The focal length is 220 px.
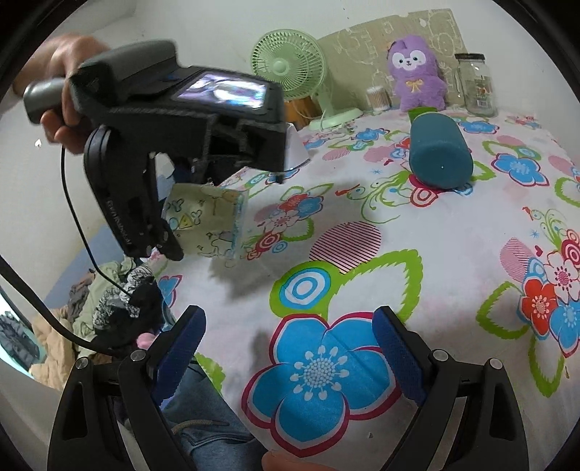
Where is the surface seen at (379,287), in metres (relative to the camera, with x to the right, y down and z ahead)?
(0.058, 0.025, 0.132)

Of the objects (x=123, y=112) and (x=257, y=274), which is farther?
(x=257, y=274)

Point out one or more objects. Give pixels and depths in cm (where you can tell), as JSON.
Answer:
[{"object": "purple plush toy", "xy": [415, 73]}, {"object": "cup", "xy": [208, 223], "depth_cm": 17.3}, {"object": "glass jar", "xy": [475, 85]}, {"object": "green fan", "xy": [286, 65], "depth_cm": 42.0}, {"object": "teal cylinder", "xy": [440, 152], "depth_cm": 14.6}]

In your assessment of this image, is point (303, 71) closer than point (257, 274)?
No

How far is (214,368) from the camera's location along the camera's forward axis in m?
0.135

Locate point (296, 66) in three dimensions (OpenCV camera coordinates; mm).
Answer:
(20, -449, 417)

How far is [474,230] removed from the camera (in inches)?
4.85

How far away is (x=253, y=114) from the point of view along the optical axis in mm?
88

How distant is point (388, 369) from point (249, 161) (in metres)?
0.125

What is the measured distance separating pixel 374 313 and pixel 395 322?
0.018 meters

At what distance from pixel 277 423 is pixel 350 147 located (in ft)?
1.279

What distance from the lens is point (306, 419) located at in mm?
88

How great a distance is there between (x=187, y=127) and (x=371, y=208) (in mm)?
170

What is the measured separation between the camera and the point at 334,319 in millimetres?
130

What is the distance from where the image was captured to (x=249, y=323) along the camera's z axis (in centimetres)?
15.5

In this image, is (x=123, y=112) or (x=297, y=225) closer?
(x=123, y=112)

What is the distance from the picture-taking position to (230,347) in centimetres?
14.4

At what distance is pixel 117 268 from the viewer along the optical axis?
1008 millimetres
